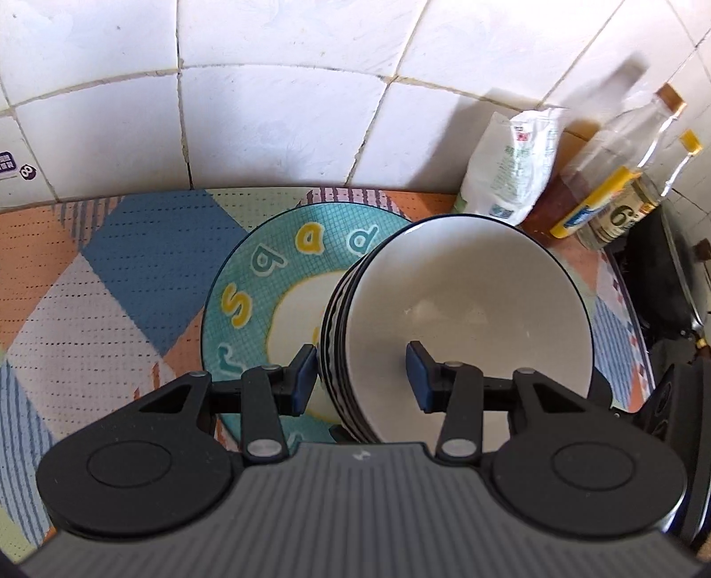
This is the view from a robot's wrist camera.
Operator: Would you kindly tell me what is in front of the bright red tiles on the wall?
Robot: The wall tiles are actually white, not red.
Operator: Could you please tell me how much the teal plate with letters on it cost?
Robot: Sorry, the photo can't tell me that.
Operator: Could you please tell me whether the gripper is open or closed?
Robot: It is open.
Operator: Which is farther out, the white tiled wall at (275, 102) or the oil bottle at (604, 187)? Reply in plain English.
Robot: Between the white tiled wall at (275, 102) and the oil bottle at (604, 187), the greater distance from the camera belongs to the oil bottle.
